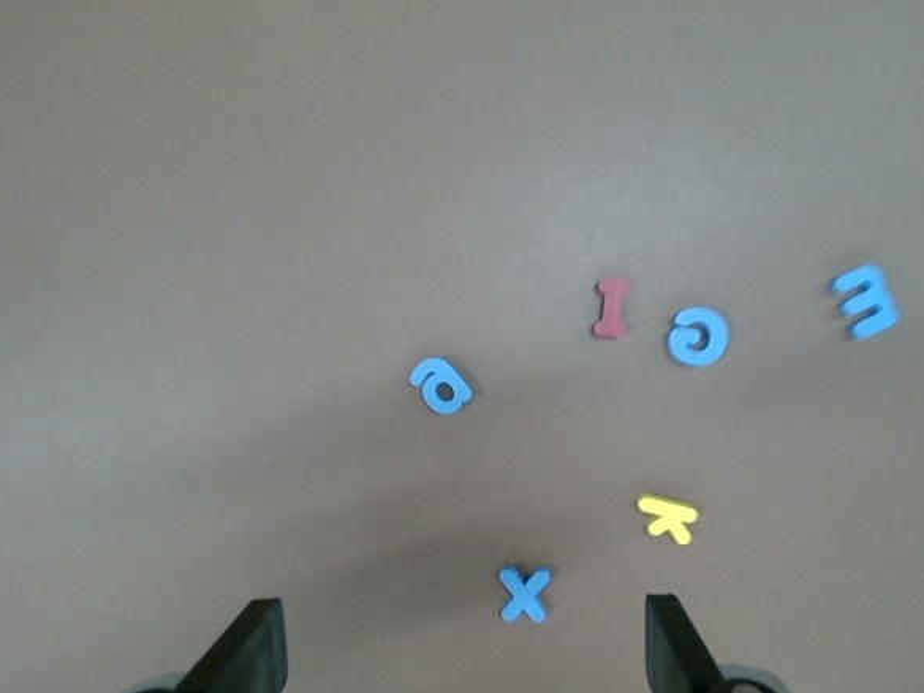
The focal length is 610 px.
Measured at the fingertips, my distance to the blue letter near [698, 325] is 0.23 meters.
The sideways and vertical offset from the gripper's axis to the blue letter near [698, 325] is 0.12 meters right and 0.07 meters up.
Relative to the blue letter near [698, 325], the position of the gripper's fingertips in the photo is lower.
